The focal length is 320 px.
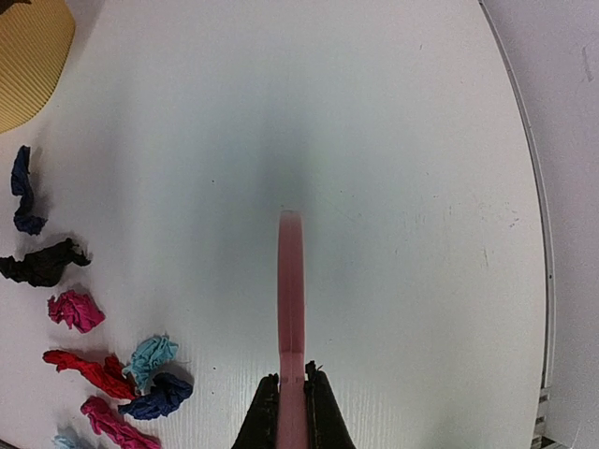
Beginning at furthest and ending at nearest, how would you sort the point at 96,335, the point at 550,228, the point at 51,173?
the point at 550,228, the point at 51,173, the point at 96,335

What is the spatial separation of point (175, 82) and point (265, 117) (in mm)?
110

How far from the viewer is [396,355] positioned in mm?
262

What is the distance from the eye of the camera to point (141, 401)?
0.205 meters

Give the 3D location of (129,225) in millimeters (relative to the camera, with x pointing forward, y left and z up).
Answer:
(272, 151, -1)

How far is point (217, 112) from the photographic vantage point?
0.986 ft

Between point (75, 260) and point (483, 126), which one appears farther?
point (483, 126)

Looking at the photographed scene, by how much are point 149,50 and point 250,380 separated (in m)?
0.370

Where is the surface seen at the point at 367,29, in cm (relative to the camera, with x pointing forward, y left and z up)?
(33.7, -9.1, 24.0)

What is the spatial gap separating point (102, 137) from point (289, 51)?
8.76 inches

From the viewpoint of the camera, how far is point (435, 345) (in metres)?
0.265

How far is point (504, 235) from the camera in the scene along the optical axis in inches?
11.49

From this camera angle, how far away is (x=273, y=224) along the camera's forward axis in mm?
280

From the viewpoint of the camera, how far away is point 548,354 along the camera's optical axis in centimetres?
27.8

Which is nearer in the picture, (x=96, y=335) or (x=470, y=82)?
(x=96, y=335)

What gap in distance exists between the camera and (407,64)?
329 millimetres

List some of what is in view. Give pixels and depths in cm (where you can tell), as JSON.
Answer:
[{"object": "scraps", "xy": [150, 360], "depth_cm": 23.9}, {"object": "pink brush", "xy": [290, 281]}]

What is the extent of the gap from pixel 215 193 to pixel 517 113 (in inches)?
14.90
